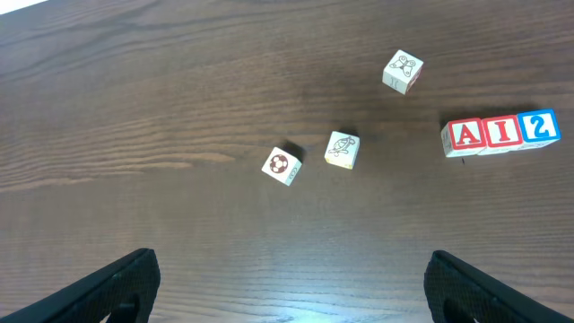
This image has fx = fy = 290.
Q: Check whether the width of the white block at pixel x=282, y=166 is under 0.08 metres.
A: yes
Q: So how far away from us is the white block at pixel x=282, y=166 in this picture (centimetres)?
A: approximately 31.6 centimetres
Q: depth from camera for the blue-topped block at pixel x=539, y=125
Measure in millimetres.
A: approximately 265 millimetres
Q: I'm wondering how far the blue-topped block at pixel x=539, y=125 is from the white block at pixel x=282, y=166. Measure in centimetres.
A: approximately 24.6 centimetres
